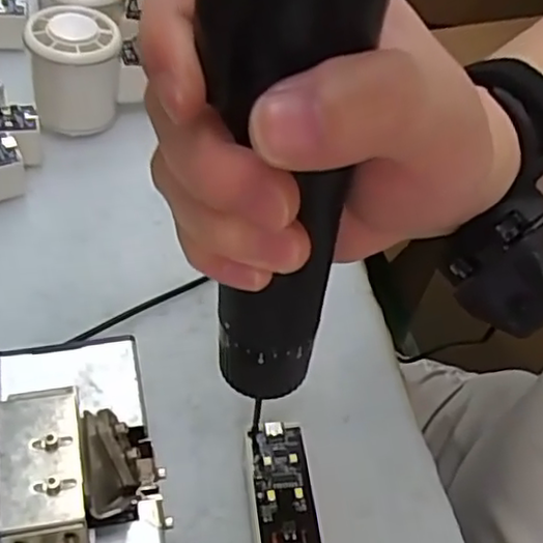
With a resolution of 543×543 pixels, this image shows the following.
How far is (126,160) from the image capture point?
0.414 m

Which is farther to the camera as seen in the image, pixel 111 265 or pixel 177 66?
pixel 111 265

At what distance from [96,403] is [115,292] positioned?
13.2 centimetres

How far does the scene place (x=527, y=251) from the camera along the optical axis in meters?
0.234

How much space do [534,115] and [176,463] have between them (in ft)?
0.658

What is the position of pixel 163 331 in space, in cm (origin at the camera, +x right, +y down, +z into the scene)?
(-5.7, 3.1, 34.4)

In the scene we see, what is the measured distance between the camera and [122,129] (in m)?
0.435

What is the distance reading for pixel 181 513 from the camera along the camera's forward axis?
28.8 cm

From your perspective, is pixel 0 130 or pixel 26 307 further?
pixel 0 130

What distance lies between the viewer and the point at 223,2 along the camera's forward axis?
143 mm

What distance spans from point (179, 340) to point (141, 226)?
0.266 ft

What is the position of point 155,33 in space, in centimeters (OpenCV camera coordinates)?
(-2.6, -5.1, 14.9)

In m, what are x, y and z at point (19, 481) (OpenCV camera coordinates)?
(-0.075, 0.062, 0.190)

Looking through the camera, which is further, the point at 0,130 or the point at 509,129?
the point at 0,130

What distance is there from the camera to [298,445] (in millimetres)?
283

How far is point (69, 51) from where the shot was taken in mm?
390

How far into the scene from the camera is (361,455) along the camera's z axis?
320 millimetres

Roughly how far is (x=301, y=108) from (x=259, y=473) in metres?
0.177

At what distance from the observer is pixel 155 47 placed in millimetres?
149

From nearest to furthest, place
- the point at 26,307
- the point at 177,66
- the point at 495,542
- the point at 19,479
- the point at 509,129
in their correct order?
the point at 177,66, the point at 19,479, the point at 509,129, the point at 495,542, the point at 26,307

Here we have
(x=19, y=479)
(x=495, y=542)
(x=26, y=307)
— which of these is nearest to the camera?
(x=19, y=479)

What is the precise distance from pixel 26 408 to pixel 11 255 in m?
0.178

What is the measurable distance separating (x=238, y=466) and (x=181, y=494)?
29 millimetres
